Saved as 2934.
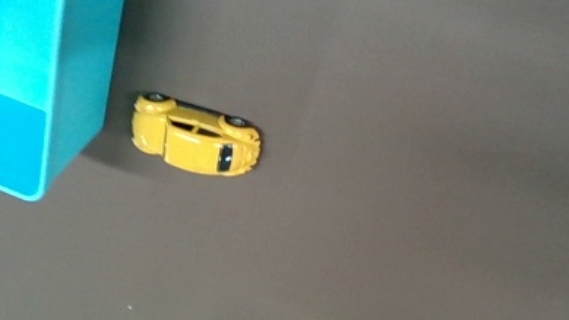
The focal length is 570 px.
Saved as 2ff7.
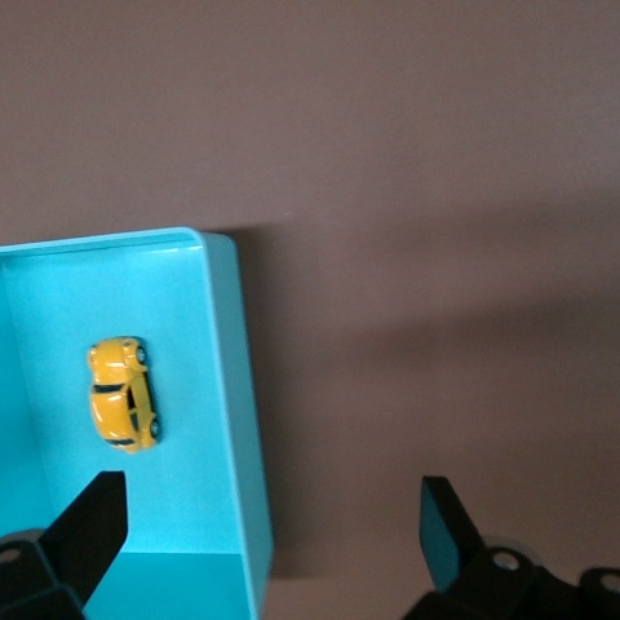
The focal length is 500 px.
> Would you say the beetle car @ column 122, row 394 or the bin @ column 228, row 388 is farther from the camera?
beetle car
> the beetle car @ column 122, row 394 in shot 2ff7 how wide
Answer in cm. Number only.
5.0
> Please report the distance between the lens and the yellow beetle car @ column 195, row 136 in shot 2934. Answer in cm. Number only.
43.6
